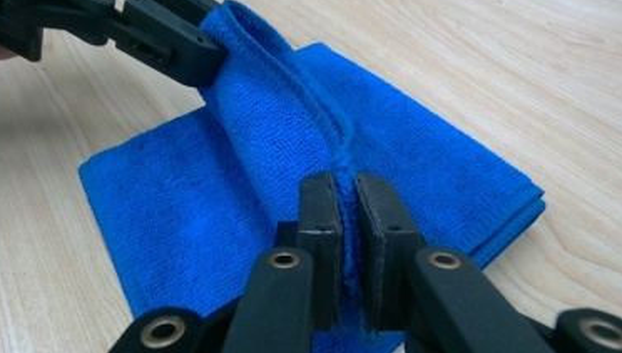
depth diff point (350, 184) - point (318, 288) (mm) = 24
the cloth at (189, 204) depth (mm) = 158
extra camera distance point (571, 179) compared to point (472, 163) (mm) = 26
